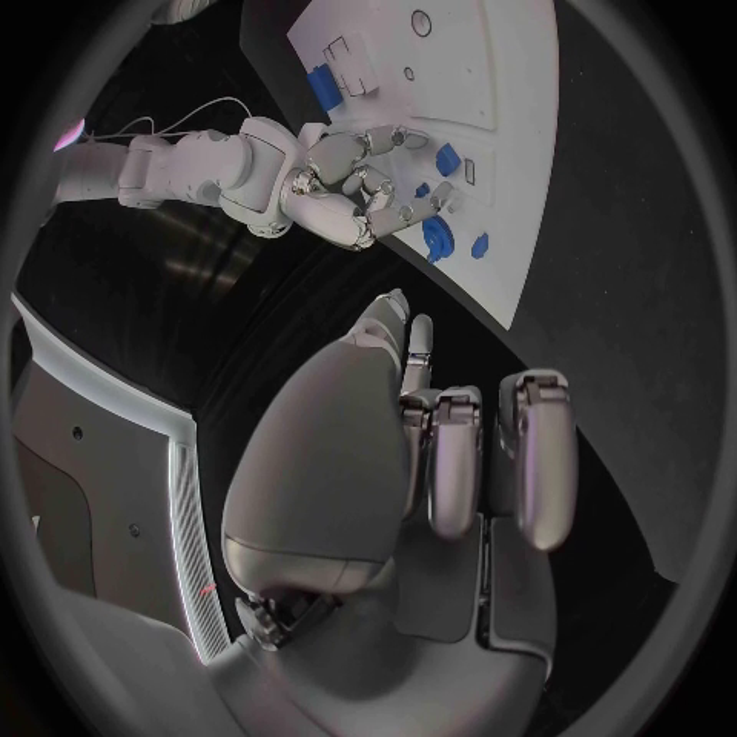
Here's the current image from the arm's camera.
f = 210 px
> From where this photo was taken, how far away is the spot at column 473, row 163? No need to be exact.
approx. 6 inches
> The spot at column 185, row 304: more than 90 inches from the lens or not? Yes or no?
no
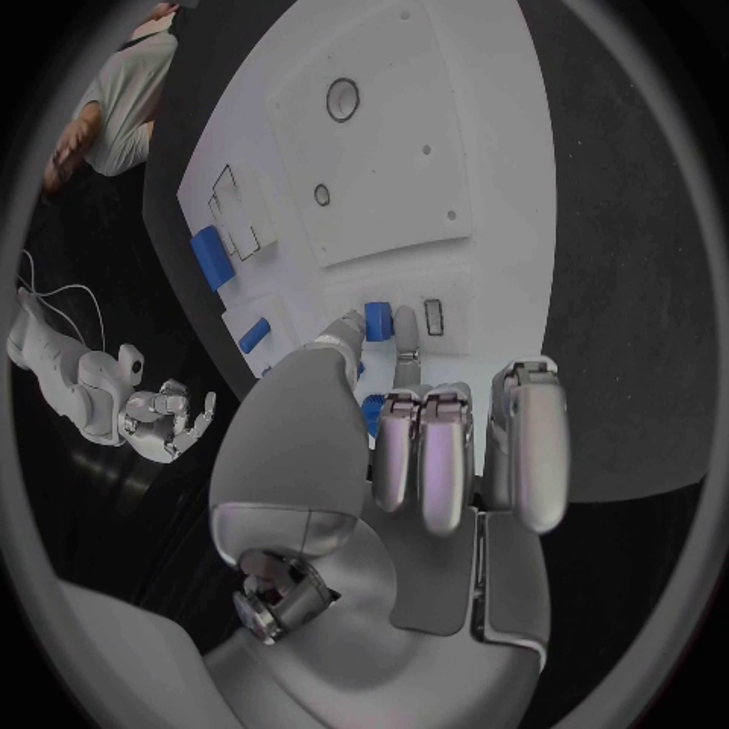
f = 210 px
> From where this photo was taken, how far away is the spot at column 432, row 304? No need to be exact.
approx. 5 inches
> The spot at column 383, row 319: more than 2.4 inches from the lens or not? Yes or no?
yes
